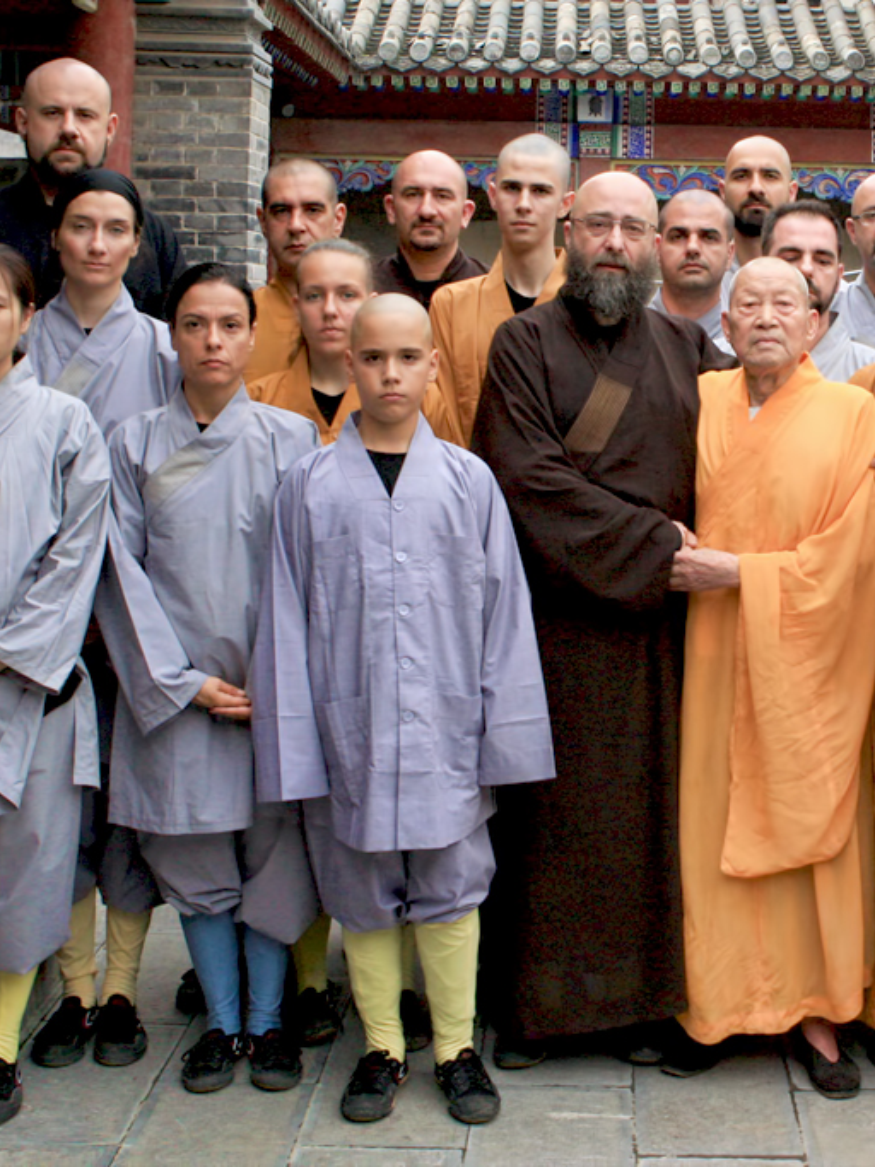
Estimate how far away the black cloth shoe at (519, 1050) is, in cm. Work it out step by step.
Opposite edges: (492, 1051), (544, 1059)
Physical span across the line of sight ≈ 11.5 cm
Apparent span = √((544 - 492)² + (1059 - 1051)²) = 53 px
Focal length ≈ 1690 px
Depth = focal length × physical span / apparent span = 1690 × 11.5 / 53 = 366.7 cm
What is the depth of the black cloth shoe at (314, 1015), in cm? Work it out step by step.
Opposite edges: (312, 987), (312, 1047)
Physical span across the line of sight ≈ 13.3 cm
Apparent span = 1047 - 987 = 60 px
Depth = focal length × physical span / apparent span = 1690 × 13.3 / 60 = 374.6 cm
